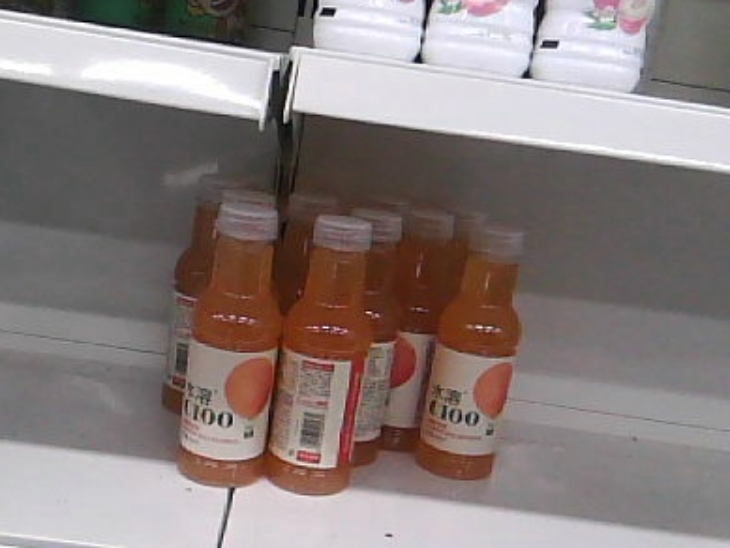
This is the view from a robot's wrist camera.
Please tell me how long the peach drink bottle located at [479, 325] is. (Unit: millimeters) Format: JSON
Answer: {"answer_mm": 199}
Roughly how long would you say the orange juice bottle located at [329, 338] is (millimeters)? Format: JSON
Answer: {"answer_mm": 197}
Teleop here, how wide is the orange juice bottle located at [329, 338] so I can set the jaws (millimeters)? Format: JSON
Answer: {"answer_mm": 58}
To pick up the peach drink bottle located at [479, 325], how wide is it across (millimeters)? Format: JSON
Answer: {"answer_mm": 57}
